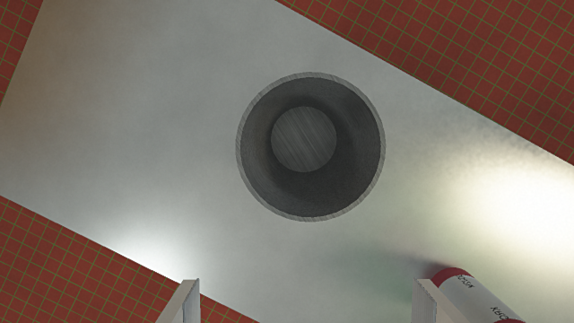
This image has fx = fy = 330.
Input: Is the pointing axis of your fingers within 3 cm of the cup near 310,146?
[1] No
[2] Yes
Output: 1
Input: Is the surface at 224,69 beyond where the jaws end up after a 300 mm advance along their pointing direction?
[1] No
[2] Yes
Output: 1
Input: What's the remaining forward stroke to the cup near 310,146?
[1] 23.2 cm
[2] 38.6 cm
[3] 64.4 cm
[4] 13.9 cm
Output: 4
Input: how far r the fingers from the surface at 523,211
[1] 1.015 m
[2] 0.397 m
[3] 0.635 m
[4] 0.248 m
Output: 4
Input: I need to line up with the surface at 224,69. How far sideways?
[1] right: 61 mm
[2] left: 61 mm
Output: 2
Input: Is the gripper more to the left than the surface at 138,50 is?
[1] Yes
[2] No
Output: 2
